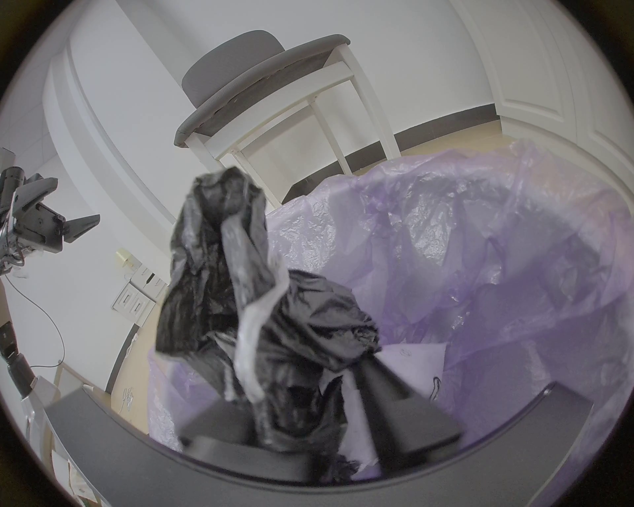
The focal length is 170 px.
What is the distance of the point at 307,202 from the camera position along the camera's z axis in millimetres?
128

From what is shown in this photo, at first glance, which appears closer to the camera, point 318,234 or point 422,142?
point 318,234

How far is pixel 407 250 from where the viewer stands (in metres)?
0.102

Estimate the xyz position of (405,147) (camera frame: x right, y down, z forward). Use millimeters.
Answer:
(441, -524, 705)

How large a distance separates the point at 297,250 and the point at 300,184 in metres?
0.880

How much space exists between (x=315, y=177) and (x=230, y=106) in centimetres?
68.4

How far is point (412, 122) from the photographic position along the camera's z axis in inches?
24.52

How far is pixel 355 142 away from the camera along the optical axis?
0.738 meters

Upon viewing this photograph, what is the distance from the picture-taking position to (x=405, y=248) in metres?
0.102

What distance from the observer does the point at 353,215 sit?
0.378 feet

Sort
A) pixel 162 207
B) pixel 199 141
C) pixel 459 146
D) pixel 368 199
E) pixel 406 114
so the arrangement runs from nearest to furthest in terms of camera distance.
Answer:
pixel 368 199
pixel 199 141
pixel 459 146
pixel 406 114
pixel 162 207

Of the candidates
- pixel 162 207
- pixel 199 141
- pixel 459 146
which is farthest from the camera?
pixel 162 207

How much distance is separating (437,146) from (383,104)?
30.9cm

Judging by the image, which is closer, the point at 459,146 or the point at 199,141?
the point at 199,141

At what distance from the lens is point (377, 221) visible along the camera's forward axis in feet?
0.354

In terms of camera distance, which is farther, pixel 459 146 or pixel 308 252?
pixel 459 146

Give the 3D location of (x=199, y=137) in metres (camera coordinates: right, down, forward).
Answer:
(-0.212, -0.210, 0.235)

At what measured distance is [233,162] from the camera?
60.5 centimetres

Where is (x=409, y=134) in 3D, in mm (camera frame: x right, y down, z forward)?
(447, -574, 660)

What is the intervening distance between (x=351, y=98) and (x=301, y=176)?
472 millimetres

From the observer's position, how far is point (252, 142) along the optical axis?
1.774 ft

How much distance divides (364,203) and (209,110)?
0.980ft
